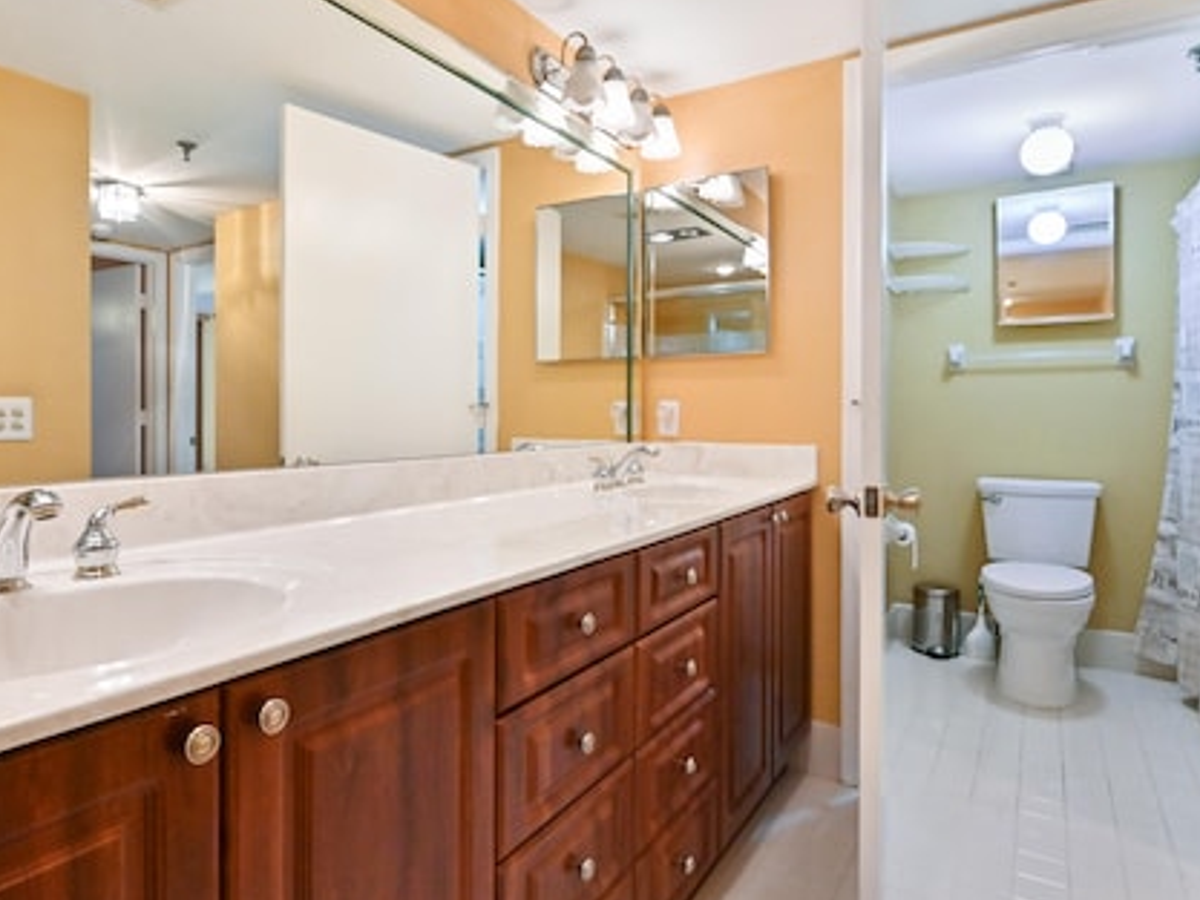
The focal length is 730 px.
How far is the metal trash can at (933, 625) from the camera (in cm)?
312.1
